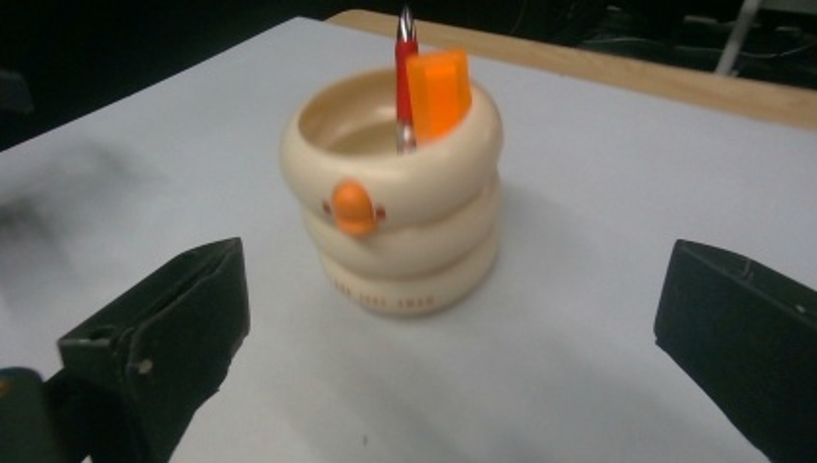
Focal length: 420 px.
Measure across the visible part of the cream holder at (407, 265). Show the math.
True size ≈ 12.1 cm
Opposite edges: (385, 311), (393, 77)
Apparent size = √((393 − 385)² + (311 − 77)²) = 234 px
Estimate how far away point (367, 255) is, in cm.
18.4
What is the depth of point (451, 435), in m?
0.180
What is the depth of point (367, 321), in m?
0.226
